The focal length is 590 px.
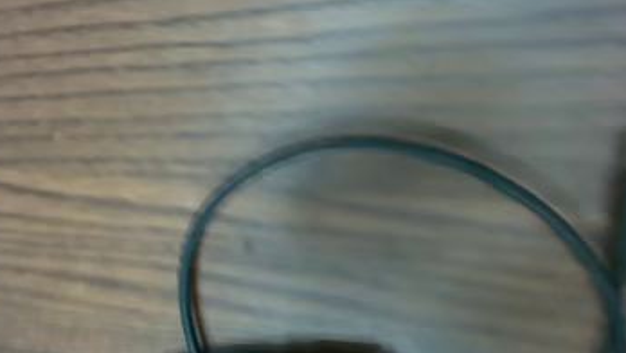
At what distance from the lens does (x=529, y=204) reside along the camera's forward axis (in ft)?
0.599

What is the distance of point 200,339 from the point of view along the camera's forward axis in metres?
0.211

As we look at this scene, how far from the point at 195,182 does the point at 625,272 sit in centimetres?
14.3

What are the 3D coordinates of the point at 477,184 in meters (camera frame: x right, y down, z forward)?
(0.052, 0.003, 0.185)

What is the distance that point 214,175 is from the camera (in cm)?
20.0

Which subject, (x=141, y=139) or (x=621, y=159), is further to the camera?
(x=141, y=139)

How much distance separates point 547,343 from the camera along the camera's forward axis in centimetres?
18.9

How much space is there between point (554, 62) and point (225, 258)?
124 millimetres

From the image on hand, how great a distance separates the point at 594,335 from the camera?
18.6 centimetres

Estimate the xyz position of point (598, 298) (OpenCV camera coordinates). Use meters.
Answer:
(0.091, 0.039, 0.183)

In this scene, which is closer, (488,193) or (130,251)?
(488,193)

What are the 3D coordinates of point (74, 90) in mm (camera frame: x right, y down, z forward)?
(-83, -29, 204)

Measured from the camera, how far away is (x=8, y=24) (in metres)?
0.205

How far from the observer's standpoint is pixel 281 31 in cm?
18.9

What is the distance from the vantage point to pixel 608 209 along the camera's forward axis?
0.587 ft

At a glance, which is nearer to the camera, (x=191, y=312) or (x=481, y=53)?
(x=481, y=53)

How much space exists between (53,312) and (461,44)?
17.6 centimetres

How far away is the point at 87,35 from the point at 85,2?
0.41 inches

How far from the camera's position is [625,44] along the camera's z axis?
0.171m

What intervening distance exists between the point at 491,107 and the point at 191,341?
0.132 metres
